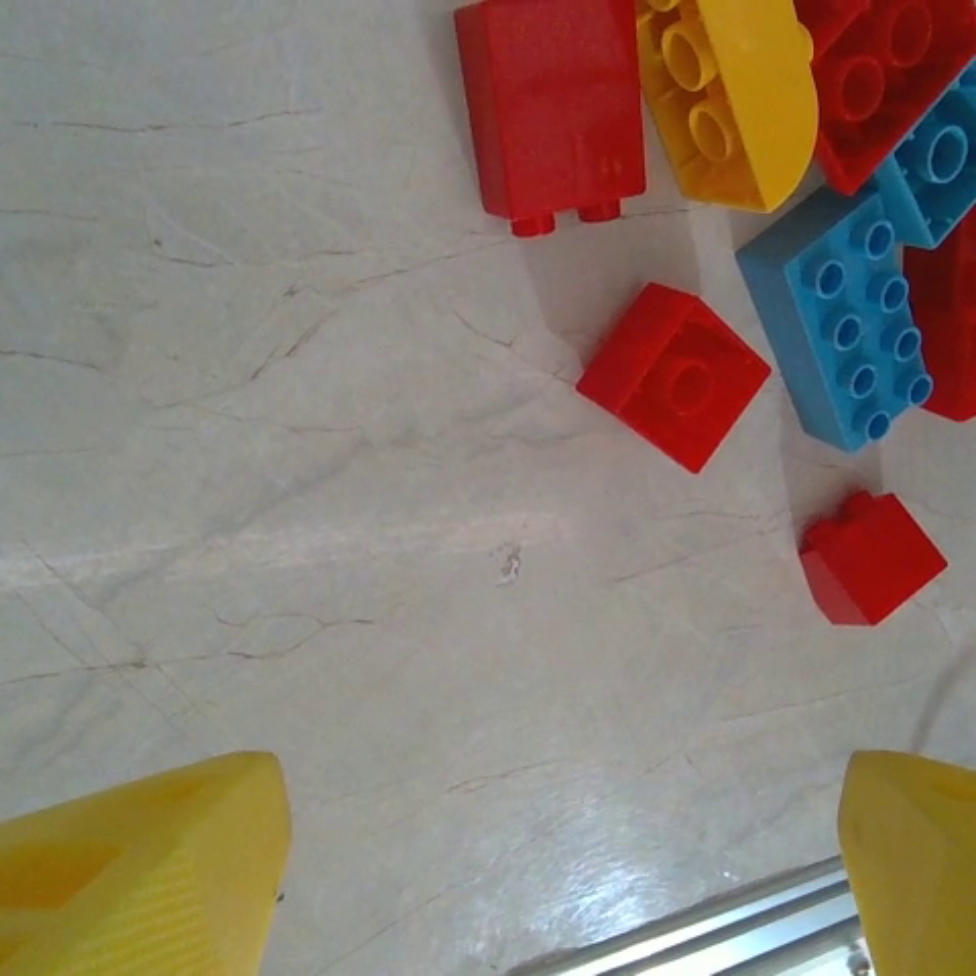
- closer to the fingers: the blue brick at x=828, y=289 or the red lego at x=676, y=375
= red lego
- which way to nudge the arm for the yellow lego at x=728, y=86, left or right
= right
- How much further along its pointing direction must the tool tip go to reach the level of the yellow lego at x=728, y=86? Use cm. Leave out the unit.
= 10.0
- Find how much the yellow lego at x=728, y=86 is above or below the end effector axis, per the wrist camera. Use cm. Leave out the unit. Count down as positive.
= -7.5
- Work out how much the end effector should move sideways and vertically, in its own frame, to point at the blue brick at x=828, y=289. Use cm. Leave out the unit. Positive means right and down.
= (6.5, -3.2)
